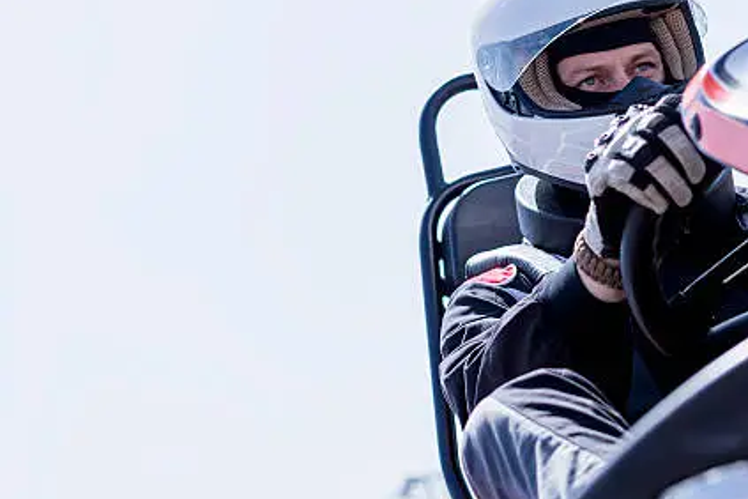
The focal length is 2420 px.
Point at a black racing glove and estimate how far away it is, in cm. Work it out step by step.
Position in the image: (637, 174)
Edge pixels: (580, 266), (679, 96)
Size in pixels = sqrt((679 - 580)**2 + (266 - 96)**2) = 197 px
True size ~ 18.8 cm
Distance = focal length * true size / size in pixels = 2420 * 18.8 / 197 = 230.9 cm
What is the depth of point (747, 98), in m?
2.04
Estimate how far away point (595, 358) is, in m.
2.73
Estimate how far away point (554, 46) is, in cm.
337.7
